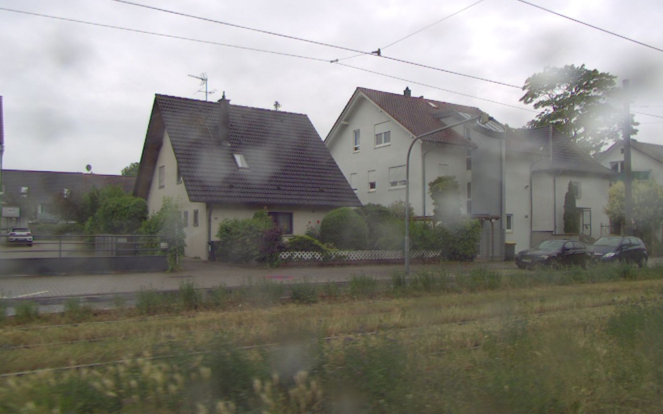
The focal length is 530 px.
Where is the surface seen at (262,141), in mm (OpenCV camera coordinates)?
(-4063, -3631, 30802)

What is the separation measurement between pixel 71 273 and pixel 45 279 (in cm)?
170

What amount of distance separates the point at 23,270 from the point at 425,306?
45.5ft

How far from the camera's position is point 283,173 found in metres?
29.4

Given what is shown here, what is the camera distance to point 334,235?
27.5 meters

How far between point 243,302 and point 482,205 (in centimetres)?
2648

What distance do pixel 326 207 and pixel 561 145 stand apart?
28120 mm

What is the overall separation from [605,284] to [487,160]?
2044cm

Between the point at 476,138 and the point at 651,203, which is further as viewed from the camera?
the point at 651,203

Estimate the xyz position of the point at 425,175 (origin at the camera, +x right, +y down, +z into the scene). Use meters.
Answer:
(5.84, -1.87, 33.79)

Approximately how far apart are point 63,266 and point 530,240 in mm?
34571

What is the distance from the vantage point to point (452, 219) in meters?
27.9

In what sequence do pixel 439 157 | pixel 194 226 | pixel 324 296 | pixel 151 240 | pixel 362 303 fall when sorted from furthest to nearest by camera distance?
pixel 439 157
pixel 194 226
pixel 151 240
pixel 324 296
pixel 362 303

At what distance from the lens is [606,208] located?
4375cm

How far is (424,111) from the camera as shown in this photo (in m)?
37.9

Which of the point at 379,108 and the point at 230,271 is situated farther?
the point at 379,108

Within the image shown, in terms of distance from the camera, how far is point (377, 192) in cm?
3677

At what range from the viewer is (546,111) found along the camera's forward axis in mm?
70660

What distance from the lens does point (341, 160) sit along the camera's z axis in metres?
40.4

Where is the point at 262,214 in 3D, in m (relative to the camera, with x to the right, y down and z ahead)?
(-3.39, 0.36, 25.86)

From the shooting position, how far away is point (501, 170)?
3567 cm

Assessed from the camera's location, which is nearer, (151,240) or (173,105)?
(151,240)

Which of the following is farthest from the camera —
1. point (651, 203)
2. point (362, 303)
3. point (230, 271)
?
point (651, 203)
